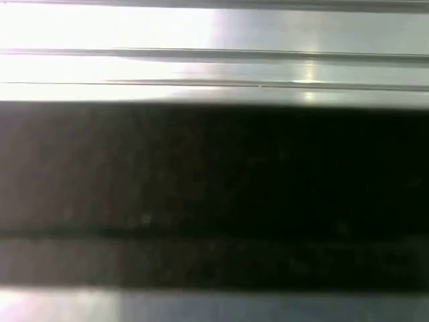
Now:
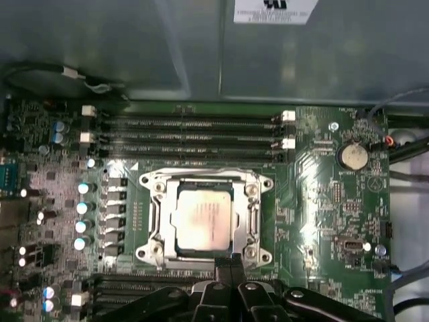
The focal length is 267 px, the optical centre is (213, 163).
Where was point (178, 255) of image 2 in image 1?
out of view
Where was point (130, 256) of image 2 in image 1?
out of view
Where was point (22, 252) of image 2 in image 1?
out of view
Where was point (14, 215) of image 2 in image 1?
out of view
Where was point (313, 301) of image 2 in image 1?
on the gripper
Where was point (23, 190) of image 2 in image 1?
out of view
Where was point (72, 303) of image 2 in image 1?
out of view
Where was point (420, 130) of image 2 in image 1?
out of view
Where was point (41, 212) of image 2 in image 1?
out of view
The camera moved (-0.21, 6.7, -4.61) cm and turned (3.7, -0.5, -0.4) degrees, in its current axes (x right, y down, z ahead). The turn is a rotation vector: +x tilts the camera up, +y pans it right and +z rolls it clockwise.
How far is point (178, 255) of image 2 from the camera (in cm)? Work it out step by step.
Match in image 1: out of view, so can't triangulate
Estimated depth: about 19.9 cm
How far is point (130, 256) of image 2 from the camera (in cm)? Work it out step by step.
Match in image 1: out of view, so can't triangulate
Estimated depth: about 20.1 cm
